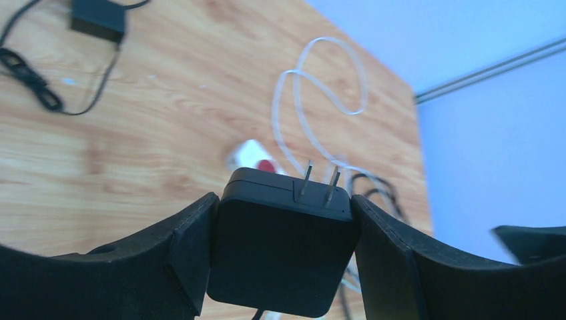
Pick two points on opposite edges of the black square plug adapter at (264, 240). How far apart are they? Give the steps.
Actual span ~ 5.9 cm
Edges: (215, 230), (349, 258)
Apparent span = sqrt((349 - 215)**2 + (258 - 230)**2) = 137 px
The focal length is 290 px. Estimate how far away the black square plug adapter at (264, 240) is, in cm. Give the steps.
Depth = focal length * actual span / apparent span = 290 * 5.9 / 137 = 12.5 cm
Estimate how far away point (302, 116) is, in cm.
50.6
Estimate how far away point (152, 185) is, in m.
0.310
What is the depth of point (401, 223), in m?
0.103
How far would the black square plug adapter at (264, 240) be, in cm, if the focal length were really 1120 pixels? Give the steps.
Depth = focal length * actual span / apparent span = 1120 * 5.9 / 137 = 48.2 cm
